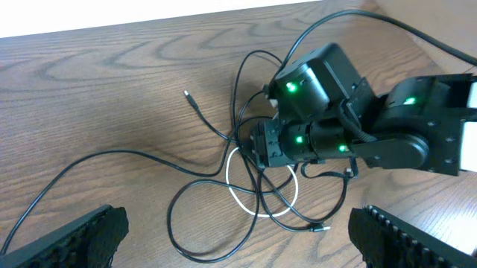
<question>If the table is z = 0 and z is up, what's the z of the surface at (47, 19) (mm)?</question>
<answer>27</answer>
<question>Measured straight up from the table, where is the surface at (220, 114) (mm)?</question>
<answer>0</answer>
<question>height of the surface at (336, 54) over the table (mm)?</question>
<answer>258</answer>
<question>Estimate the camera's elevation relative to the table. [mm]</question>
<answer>390</answer>
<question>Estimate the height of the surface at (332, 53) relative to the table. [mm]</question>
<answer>259</answer>
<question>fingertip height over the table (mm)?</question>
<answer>294</answer>
